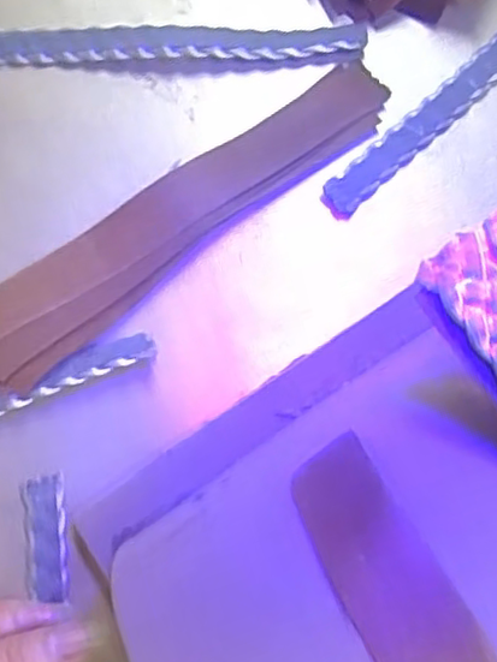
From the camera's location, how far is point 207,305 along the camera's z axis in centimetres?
27.8

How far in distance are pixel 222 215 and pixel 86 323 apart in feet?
0.196

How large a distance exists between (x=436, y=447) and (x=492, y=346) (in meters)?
0.028

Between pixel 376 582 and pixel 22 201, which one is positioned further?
pixel 22 201

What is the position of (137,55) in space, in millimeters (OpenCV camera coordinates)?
(-41, -101, 289)

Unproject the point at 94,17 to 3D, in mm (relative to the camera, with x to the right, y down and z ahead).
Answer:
(-58, -117, 294)

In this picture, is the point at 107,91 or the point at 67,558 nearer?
the point at 67,558

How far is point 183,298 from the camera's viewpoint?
0.276 m

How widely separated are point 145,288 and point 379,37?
0.131m

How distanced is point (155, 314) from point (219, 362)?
0.091 feet

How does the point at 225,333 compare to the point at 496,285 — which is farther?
the point at 225,333

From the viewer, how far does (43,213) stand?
28.5 cm

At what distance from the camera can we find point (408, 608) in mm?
153

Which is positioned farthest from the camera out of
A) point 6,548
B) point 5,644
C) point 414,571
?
point 6,548

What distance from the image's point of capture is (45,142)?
0.289 meters

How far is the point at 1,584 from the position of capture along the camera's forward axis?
0.256 meters

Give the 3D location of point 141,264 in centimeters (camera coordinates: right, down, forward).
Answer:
(-3.7, -2.3, 27.2)

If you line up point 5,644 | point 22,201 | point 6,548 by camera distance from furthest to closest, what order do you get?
1. point 22,201
2. point 6,548
3. point 5,644

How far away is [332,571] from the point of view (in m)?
0.159

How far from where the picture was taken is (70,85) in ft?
0.960

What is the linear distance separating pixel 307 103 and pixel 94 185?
0.083m

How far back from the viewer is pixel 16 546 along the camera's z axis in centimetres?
25.9

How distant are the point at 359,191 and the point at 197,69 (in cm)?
7.6
